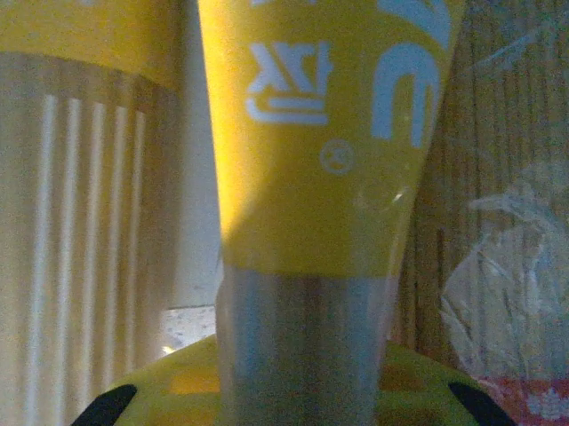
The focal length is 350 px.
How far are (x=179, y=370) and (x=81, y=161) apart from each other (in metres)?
0.061

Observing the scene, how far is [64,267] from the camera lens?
3.53 inches

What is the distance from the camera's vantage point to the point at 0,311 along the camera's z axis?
0.089 m

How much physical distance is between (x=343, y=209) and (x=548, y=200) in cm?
6.3

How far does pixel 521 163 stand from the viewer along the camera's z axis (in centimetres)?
8.3

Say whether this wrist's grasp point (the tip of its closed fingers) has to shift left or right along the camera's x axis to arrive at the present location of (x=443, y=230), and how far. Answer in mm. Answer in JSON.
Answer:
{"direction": "right", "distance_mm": 37}

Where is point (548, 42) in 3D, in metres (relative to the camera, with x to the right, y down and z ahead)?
(0.063, -0.042, 0.083)

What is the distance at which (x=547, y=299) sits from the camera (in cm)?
8.5

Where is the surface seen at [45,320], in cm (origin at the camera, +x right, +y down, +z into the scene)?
(-6.1, 2.7, 8.8)

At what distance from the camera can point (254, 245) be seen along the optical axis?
5.3cm

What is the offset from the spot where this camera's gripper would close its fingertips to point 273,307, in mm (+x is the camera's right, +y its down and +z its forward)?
(-3, -21, -41)

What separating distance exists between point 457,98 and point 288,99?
0.185 ft

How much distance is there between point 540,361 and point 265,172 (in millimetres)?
87

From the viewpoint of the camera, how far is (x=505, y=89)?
84 millimetres

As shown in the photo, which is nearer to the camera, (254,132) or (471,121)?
(254,132)

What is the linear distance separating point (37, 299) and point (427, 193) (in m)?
0.102

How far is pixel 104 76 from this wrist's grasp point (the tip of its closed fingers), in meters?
0.089

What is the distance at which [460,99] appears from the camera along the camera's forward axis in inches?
3.35

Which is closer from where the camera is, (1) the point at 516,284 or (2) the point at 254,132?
(2) the point at 254,132

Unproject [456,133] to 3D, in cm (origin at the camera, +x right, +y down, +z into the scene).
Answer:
(4.2, -2.1, 8.5)

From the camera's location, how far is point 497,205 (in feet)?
0.275

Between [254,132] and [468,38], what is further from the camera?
[468,38]

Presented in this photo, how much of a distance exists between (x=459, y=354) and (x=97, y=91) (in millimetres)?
115

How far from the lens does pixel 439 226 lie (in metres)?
0.085
